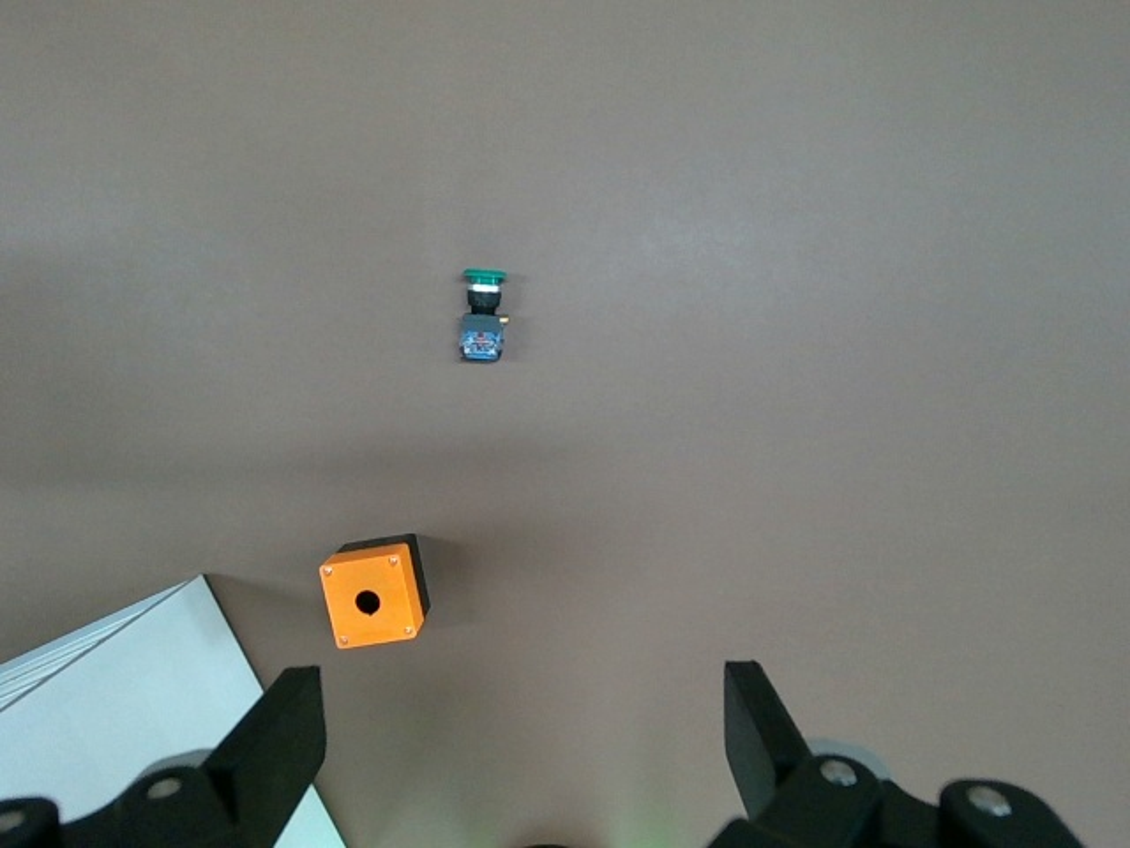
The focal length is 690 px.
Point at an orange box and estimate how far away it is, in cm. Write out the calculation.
Pixel: (375, 587)
Edges: (326, 601), (424, 583)
Span in the image = √((424 - 326)² + (601 - 583)²) = 100 px
Physical span ≈ 8.4 cm
Depth = focal length · physical span / span in the image = 690 · 8.4 / 100 = 58.0 cm
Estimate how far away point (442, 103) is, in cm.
58.7
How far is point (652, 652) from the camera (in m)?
0.661
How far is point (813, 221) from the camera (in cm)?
59.8
